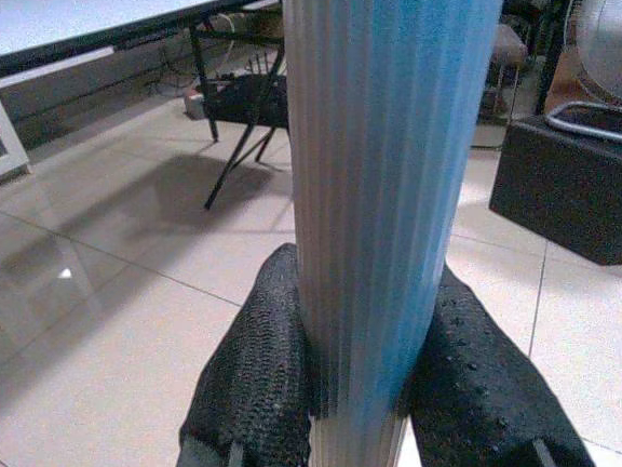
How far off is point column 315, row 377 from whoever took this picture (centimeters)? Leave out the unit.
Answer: 7.4
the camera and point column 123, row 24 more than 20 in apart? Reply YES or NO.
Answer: YES
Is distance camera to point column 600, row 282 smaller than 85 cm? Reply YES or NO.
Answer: NO
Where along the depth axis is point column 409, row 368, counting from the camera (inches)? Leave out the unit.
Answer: 2.8
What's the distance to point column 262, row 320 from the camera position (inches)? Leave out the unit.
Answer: 2.7
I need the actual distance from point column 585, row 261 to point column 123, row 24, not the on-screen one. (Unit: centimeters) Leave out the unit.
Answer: 126.9
